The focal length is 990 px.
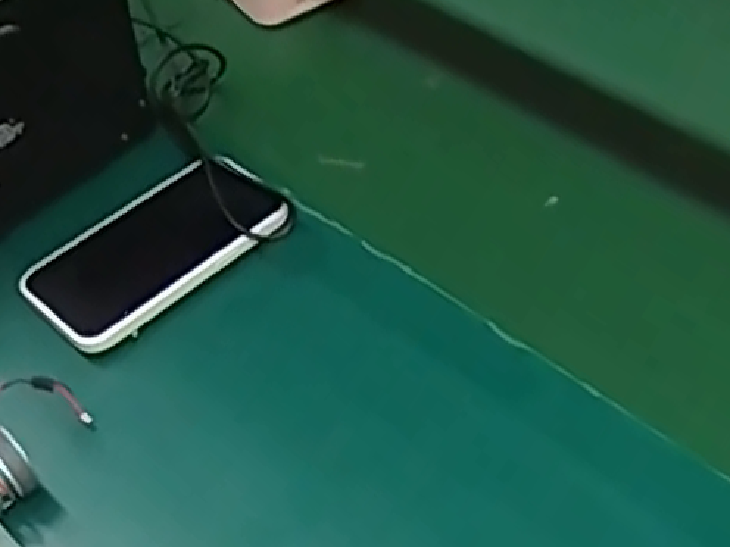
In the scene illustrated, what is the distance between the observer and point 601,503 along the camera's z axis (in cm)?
46.2

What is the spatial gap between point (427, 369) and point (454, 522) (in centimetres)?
8.7

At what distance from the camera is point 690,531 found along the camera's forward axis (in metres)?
0.454

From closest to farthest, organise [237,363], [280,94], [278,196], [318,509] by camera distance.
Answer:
[318,509]
[237,363]
[278,196]
[280,94]

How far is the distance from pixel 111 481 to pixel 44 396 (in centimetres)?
5.4

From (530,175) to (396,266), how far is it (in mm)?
124

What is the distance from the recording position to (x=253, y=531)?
46.9 centimetres

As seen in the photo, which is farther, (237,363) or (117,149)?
(117,149)

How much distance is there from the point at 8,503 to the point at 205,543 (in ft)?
0.312

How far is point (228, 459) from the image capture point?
495 millimetres

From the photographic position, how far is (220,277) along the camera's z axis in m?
0.569

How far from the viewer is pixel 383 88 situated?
0.808 m

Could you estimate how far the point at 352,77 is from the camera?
0.801 meters

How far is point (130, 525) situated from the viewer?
476mm

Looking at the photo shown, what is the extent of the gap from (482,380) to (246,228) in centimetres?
16.8

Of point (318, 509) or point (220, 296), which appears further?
point (220, 296)

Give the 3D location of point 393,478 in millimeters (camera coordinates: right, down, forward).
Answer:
(14, 98, 476)

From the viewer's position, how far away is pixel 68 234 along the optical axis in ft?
1.929

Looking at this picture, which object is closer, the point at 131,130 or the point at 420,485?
the point at 420,485

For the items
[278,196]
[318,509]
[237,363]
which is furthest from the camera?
[278,196]

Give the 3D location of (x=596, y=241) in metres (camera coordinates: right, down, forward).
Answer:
(0.145, -0.020, 0.622)

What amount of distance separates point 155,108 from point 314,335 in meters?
0.199

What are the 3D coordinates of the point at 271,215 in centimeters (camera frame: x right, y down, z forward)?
(-5.5, -3.4, 58.7)
